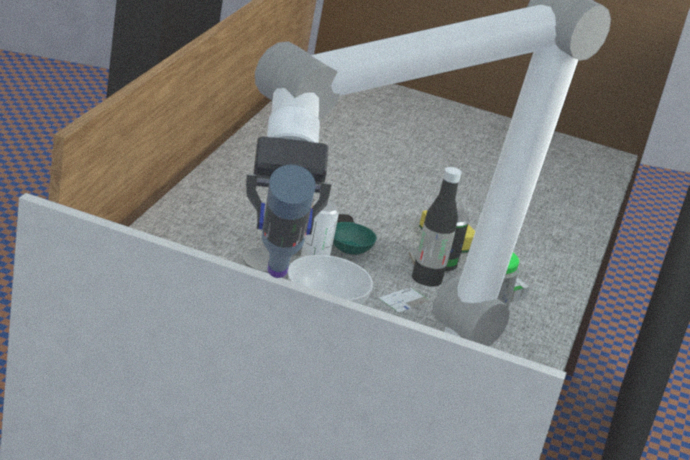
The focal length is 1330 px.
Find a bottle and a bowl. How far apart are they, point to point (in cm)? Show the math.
Bottle: at (287, 215), depth ≈ 174.5 cm
Bowl: at (332, 277), depth ≈ 243.0 cm
Offset across the image ≈ 11.7 cm
Depth offset = 243.0 − 174.5 = 68.5 cm
Straight-line distance = √(offset across the image² + depth offset²) = √(11.7² + 68.5²) = 69.5 cm
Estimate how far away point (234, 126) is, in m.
3.058
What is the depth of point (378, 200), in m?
2.795
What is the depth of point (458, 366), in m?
1.927
